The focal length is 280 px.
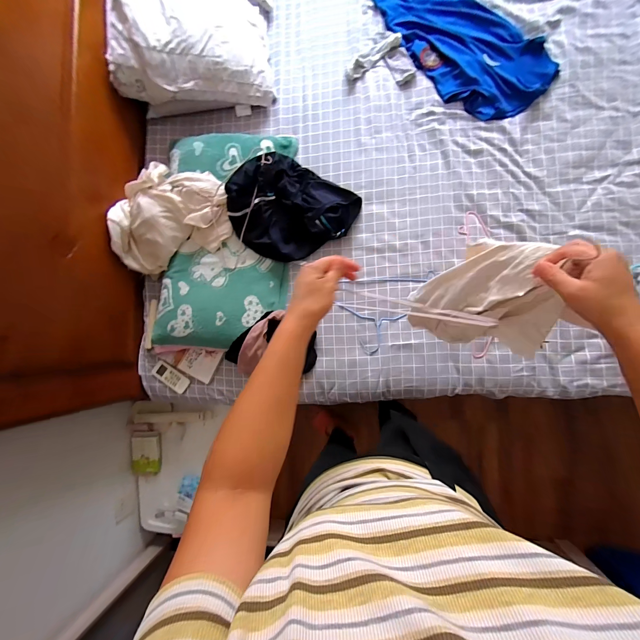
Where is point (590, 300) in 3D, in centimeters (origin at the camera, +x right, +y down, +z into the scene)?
(29.8, -2.2, 30.9)

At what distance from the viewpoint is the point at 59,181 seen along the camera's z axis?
2.350 feet

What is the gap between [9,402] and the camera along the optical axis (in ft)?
2.266

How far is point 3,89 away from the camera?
0.639 m

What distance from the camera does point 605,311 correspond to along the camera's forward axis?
305mm

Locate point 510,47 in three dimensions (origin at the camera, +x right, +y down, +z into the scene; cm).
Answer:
(58.2, -83.6, 85.9)

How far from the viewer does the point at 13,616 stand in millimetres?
871

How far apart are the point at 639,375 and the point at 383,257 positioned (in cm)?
66.0

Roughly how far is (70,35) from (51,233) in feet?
1.956

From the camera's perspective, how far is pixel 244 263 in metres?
0.881

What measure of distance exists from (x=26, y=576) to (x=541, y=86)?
2.186m

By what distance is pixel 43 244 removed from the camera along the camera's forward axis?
687 mm

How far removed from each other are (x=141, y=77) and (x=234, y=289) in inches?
28.11

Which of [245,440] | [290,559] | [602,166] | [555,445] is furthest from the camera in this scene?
[555,445]

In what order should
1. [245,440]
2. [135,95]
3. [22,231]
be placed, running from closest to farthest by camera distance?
[245,440] < [22,231] < [135,95]

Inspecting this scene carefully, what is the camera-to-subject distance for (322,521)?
25.5 cm

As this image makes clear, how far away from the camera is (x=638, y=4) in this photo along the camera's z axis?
2.719 feet

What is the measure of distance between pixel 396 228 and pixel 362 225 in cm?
10.8

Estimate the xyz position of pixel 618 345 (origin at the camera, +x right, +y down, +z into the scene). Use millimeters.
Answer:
(328, 28, 308)

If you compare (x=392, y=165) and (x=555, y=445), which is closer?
(x=392, y=165)

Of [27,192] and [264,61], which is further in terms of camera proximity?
[264,61]

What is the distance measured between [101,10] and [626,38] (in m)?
1.573
